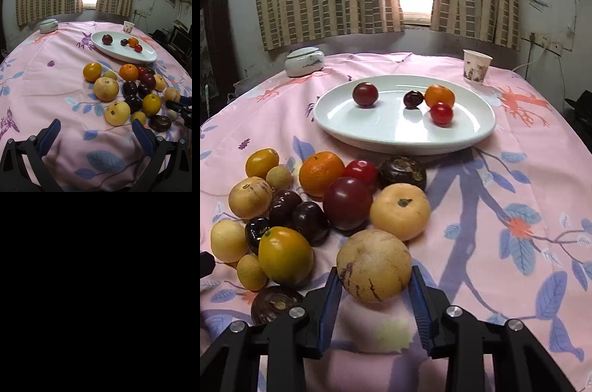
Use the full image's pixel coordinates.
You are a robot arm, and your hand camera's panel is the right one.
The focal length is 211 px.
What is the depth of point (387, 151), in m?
0.202
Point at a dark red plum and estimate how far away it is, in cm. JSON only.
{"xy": [348, 203], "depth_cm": 15.2}
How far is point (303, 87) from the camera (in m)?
0.424
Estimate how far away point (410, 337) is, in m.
0.118
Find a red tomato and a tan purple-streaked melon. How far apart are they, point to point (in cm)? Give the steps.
Red tomato: pixel (441, 113), depth ≈ 23.8 cm
Tan purple-streaked melon: pixel (374, 265), depth ≈ 9.8 cm
Offset across the image ≈ 18.1 cm
Depth offset = 23.8 - 9.8 = 14.0 cm
Straight-line distance = √(offset across the image² + depth offset²) = √(18.1² + 14.0²) = 22.9 cm
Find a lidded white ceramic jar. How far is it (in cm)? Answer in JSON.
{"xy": [305, 61], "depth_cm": 48.7}
